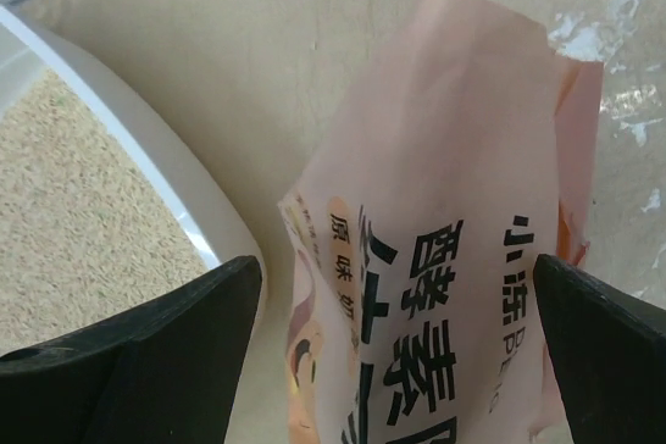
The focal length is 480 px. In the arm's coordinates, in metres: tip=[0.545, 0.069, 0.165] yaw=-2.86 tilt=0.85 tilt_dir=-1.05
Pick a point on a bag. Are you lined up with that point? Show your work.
Bag: at (451, 170)
Where the gripper would land if lowered vertically: (395, 266)
Gap right in the picture ≈ 0.022 m
Gap up in the picture ≈ 0.029 m
Picture right, in the arm's axes = (cos(yaw), sin(yaw)) = (cos(-2.86), sin(-2.86)) = (-0.961, -0.278)
Picture up, in the arm's axes = (-sin(yaw), cos(yaw)) = (0.278, -0.961)
Move = gap right * picture right + gap up * picture up = 0.022 * (-0.961, -0.278) + 0.029 * (0.278, -0.961) = (-0.013, -0.034) m
Target = tip + move = (0.545, 0.069) + (-0.013, -0.034) = (0.532, 0.035) m
Distance to move = sqrt((-0.013)^2 + (-0.034)^2) = 0.036 m
Lined up (within 0.02 m)? 0.036 >= 0.02, so no
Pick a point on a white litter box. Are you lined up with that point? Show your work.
White litter box: at (144, 133)
Where the gripper would land if lowered vertically: (395, 266)
Gap right in the picture ≈ -0.149 m
Gap up in the picture ≈ 0.050 m
Picture right, in the arm's axes = (cos(yaw), sin(yaw)) = (cos(-2.86), sin(-2.86)) = (-0.961, -0.278)
Picture up, in the arm's axes = (-sin(yaw), cos(yaw)) = (0.278, -0.961)
Move = gap right * picture right + gap up * picture up = -0.149 * (-0.961, -0.278) + 0.050 * (0.278, -0.961) = (0.157, -0.007) m
Target = tip + move = (0.545, 0.069) + (0.157, -0.007) = (0.702, 0.062) m
Distance to move = sqrt(0.157^2 + (-0.007)^2) = 0.157 m
Lined up (within 0.02 m)? 0.157 >= 0.02, so no
